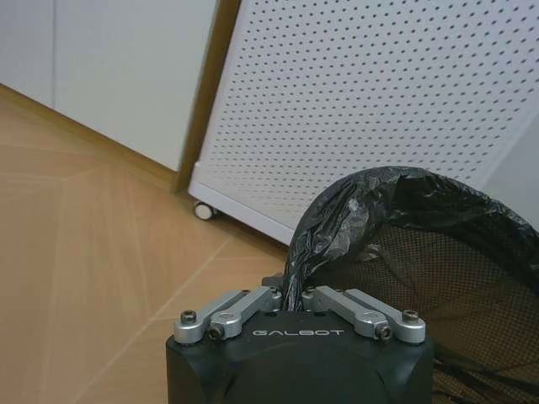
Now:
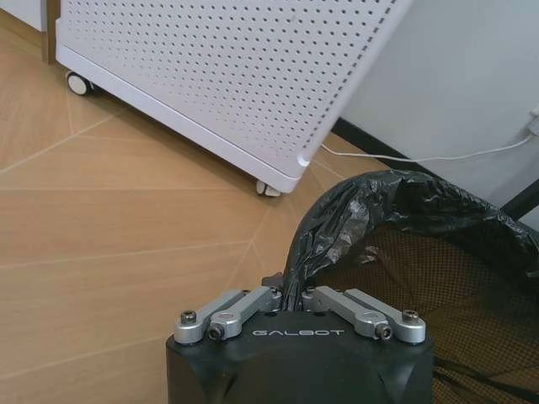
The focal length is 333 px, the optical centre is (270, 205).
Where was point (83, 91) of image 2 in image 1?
[208, 216]
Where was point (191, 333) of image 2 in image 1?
moved
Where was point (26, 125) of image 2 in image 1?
[174, 253]
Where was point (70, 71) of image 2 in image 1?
[198, 202]
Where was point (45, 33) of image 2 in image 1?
[178, 172]
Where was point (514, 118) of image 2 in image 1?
out of view
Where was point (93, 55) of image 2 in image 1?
[224, 189]
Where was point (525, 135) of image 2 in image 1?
out of view
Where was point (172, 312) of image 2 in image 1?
out of view
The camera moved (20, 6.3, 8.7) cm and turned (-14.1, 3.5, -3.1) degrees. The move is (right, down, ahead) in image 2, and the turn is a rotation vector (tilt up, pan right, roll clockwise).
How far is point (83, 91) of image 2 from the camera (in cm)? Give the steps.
Match in image 1: (208, 216)
Lens distortion: small
With the camera's turn undone = (208, 216) rotated by (14.1, -3.5, 3.1) degrees = (187, 128)
Shift in x = 187 - 83 = 104 px
Pixels from centre = 187 - 270 = -83 px
Depth = (focal length * move right - pixels from centre * move ahead) / shift = (333 * 20 - (-83) * 8.7) / 104 = (6660 - (-722.1)) / 104 = 7382.1 / 104 = 71.0 cm
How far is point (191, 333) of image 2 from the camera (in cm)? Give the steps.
Match in image 1: it moved, so can't triangulate
Estimated depth ~ 13.5 cm
